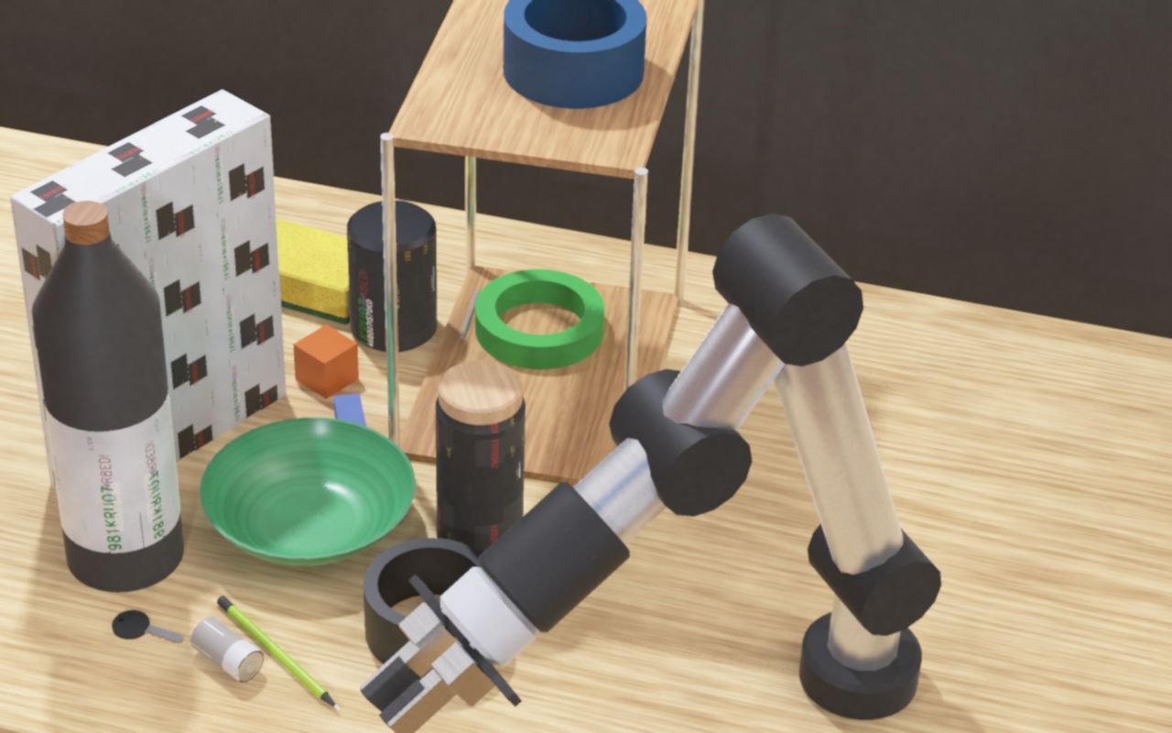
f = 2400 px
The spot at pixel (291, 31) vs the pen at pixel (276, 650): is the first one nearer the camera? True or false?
False.
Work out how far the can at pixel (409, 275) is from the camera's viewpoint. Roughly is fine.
2.0 m.
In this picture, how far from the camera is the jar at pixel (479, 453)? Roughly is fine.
1.7 m.
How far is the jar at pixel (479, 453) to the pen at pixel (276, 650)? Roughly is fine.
0.2 m.
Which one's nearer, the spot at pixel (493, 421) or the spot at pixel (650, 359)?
The spot at pixel (493, 421).
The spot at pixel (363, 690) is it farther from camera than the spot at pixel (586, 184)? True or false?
False.
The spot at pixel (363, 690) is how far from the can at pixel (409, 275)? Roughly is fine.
0.5 m.
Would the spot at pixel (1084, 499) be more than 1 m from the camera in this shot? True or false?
True.
